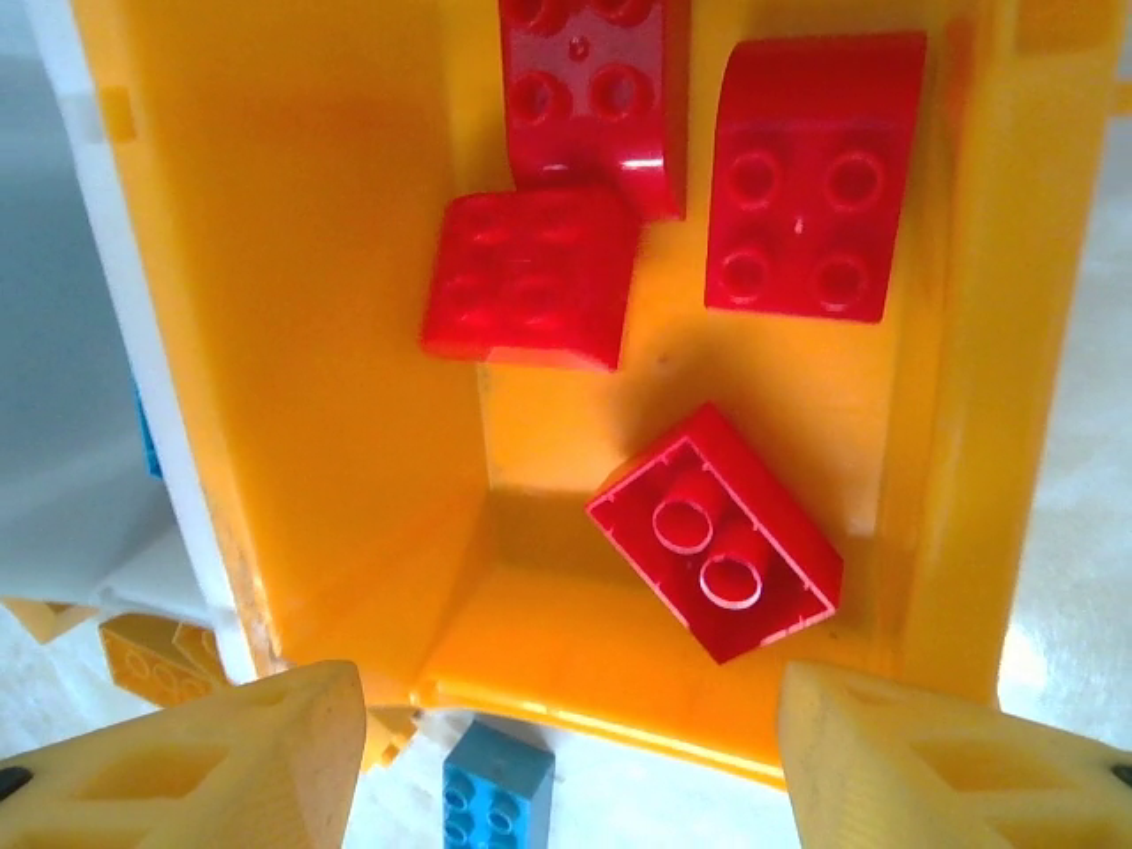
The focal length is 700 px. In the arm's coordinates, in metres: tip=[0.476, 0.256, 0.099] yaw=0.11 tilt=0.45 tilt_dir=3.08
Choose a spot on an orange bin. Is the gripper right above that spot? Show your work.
Orange bin: at (395, 490)
Where the gripper would land: (694, 506)
Offset right in the image ≈ -0.061 m
Offset up in the image ≈ 0.000 m
Image right, in the arm's axes = (cos(yaw), sin(yaw)) = (cos(0.11), sin(0.11)) = (0.994, 0.110)
Image up, in the arm's axes = (-sin(yaw), cos(yaw)) = (-0.110, 0.994)
Move = offset right × image right + offset up × image up = -0.061 × (0.994, 0.110) + 0.000 × (-0.110, 0.994) = (-0.061, -0.007) m
New position = tip + move = (0.476, 0.256) + (-0.061, -0.007) = (0.415, 0.249) m
Length of the move = √((-0.061)² + (-0.007)²) = 0.061 m
Lined up (within 0.02 m)? 0.061 ≥ 0.02, so no
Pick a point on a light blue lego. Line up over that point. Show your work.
Light blue lego: at (497, 777)
Where the gripper would land: (694, 506)
Offset right in the image ≈ -0.060 m
Offset up in the image ≈ -0.116 m
Image right, in the arm's axes = (cos(yaw), sin(yaw)) = (cos(0.11), sin(0.11)) = (0.994, 0.110)
Image up, in the arm's axes = (-sin(yaw), cos(yaw)) = (-0.110, 0.994)
Move = offset right × image right + offset up × image up = -0.060 × (0.994, 0.110) + (-0.116) × (-0.110, 0.994) = (-0.047, -0.122) m
New position = tip + move = (0.476, 0.256) + (-0.047, -0.122) = (0.429, 0.134) m
Length of the move = √((-0.047)² + (-0.122)²) = 0.131 m
Lined up already (within 0.02 m)? 0.131 ≥ 0.02, so no
